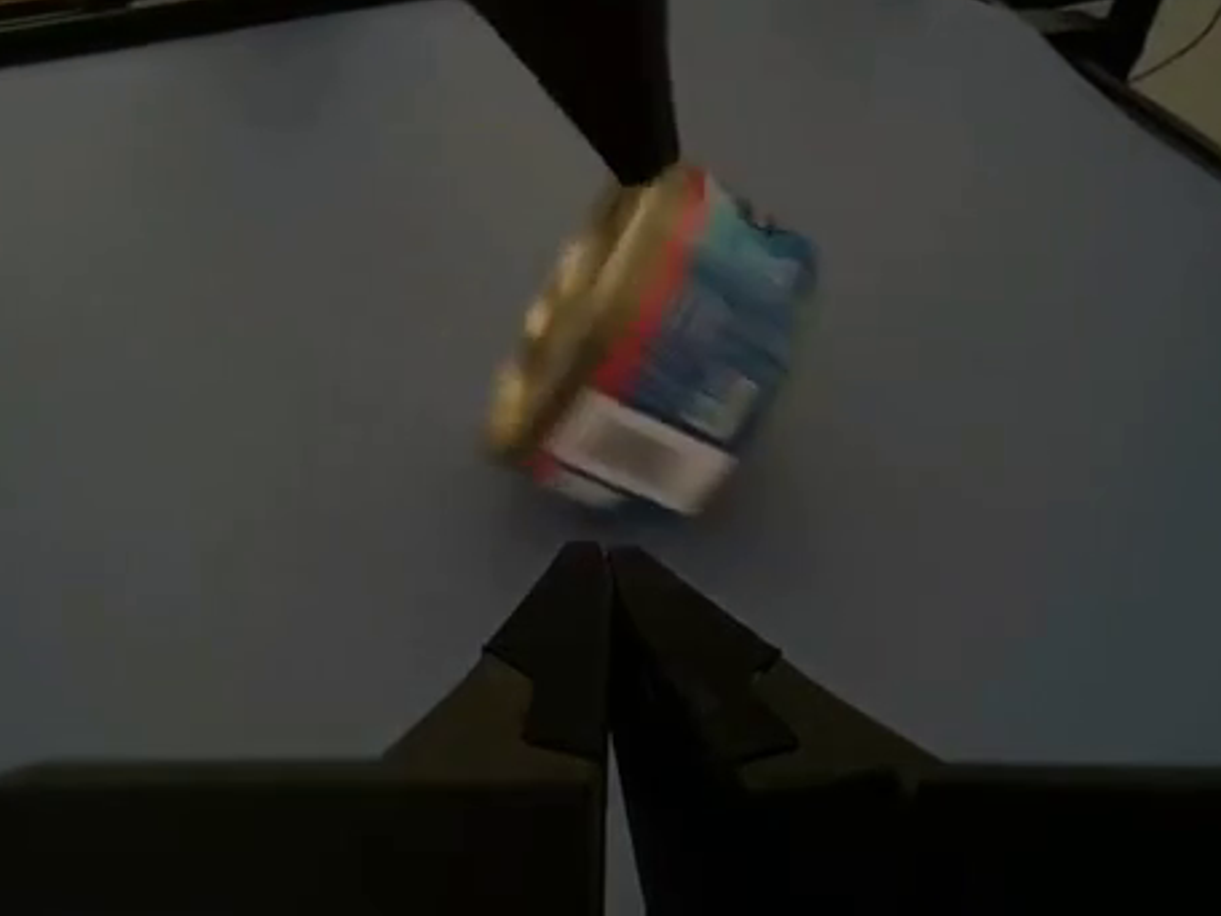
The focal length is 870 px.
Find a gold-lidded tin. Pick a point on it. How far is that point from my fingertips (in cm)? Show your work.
Where the fingertips would meet: pixel (619, 593), depth ≈ 11.0 cm
Gold-lidded tin: pixel (643, 370), depth ≈ 17.4 cm
Forward = object depth - fingertip depth = 17.4 - 11.0 = 6.4 cm
Right of the fingertips ≈ 1.1 cm
Down from the fingertips ≈ -3.3 cm
Total distance = √(forward² + right² + down²) = √(6.4² + 1.1² + (-3.3)²) = 7.3 cm
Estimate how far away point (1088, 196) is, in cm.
30.6
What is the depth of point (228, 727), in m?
0.199
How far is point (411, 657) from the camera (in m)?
0.206
